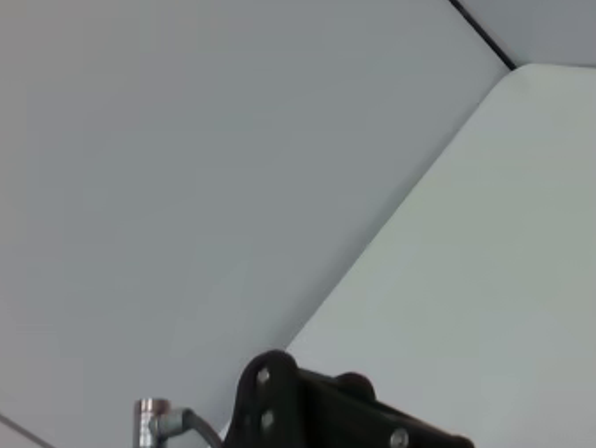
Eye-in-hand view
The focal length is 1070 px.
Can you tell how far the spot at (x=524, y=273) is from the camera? 0.590 metres
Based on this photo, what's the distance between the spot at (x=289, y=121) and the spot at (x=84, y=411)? 0.230 metres
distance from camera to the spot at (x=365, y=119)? 0.730 metres
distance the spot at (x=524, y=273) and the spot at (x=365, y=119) 0.190 metres
